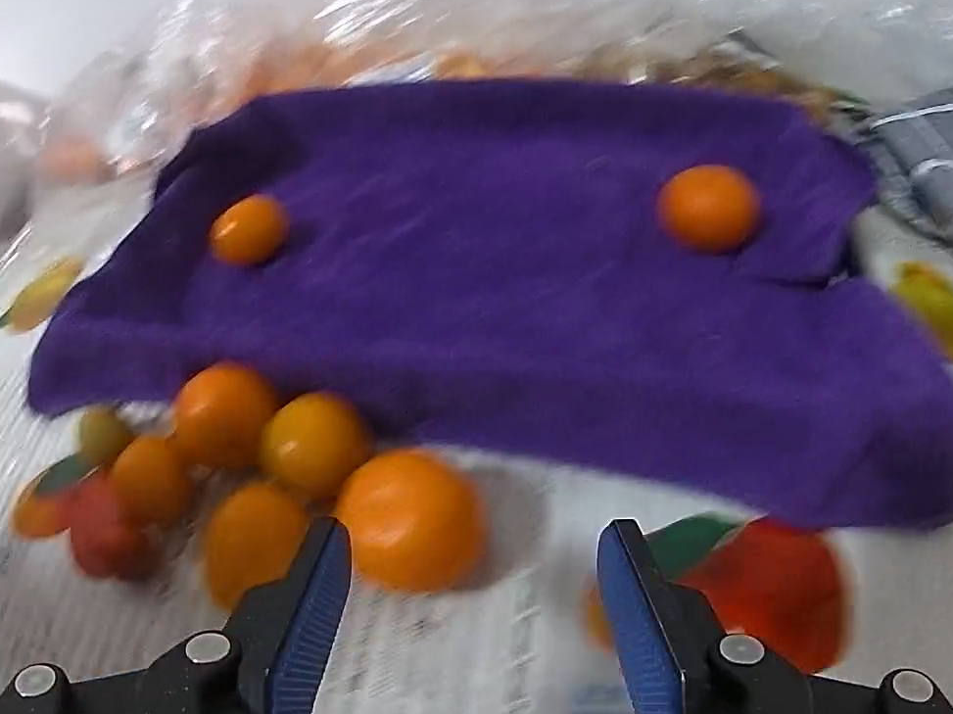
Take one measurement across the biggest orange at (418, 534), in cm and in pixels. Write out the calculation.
Real size ≈ 4.1 cm
Opposite edges: (387, 452), (440, 592)
Apparent size = sqrt((440 - 387)^2 + (592 - 452)^2) = 150 px
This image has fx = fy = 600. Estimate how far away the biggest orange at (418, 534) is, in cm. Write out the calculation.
Depth = focal length * real size / apparent size = 600 * 4.1 / 150 = 16.4 cm
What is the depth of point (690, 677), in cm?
7.0
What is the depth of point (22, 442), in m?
0.233
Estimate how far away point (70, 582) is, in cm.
18.5
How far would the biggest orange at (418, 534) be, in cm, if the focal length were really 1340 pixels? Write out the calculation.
Depth = focal length * real size / apparent size = 1340 * 4.1 / 150 = 36.6 cm
